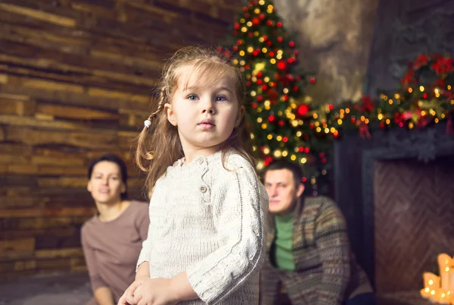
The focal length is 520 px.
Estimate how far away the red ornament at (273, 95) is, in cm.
563.1
